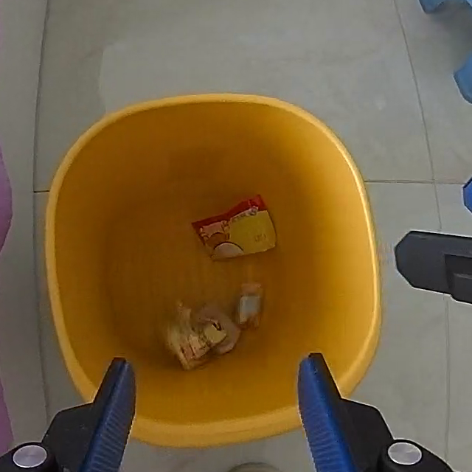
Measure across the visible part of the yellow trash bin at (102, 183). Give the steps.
Physical span ~ 22.4 cm
Edges: (190, 95), (235, 443)
Span in the image = sqrt((235 - 190)**2 + (443 - 95)**2) = 351 px
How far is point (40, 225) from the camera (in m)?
0.627
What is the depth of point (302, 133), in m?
0.310
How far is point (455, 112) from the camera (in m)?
0.753
